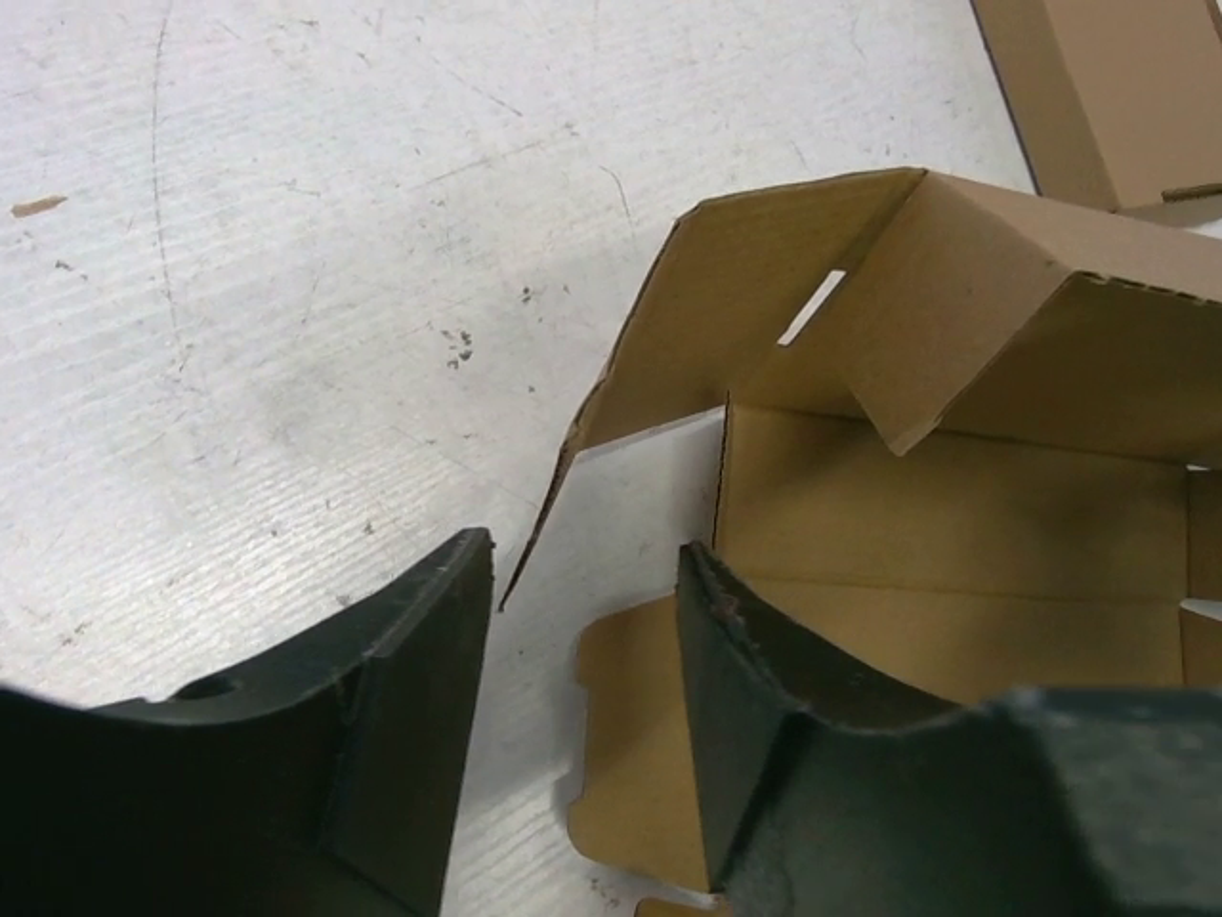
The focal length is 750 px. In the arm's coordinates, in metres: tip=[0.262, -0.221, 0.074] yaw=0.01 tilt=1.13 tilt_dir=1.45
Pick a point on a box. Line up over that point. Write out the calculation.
Box: pixel (969, 428)
Where the gripper would land: (532, 577)
Offset right in the picture ~ 0.137 m
Offset up in the picture ~ 0.050 m
Picture right, in the arm's axes = (cos(yaw), sin(yaw)) = (cos(0.01), sin(0.01)) = (1.000, 0.010)
Picture up, in the arm's axes = (-sin(yaw), cos(yaw)) = (-0.010, 1.000)
Move = offset right * picture right + offset up * picture up = 0.137 * (1.000, 0.010) + 0.050 * (-0.010, 1.000) = (0.137, 0.051) m
Target = tip + move = (0.262, -0.221) + (0.137, 0.051) = (0.399, -0.170) m
Distance to move = sqrt(0.137**2 + 0.051**2) = 0.146 m
Lined up before moving (within 0.02 m)? 0.146 >= 0.02, so no
